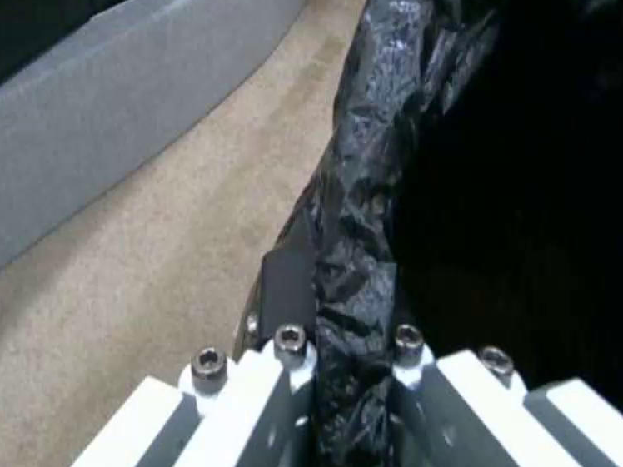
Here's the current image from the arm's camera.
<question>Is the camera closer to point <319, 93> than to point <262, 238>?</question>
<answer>No</answer>
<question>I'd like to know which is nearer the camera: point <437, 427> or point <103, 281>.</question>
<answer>Point <437, 427></answer>
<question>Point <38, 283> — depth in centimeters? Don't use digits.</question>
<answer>Fifty-one centimetres</answer>
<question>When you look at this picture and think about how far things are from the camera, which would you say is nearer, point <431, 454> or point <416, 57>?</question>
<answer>Point <431, 454></answer>
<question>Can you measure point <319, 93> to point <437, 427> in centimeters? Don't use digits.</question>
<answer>Seventy-five centimetres</answer>
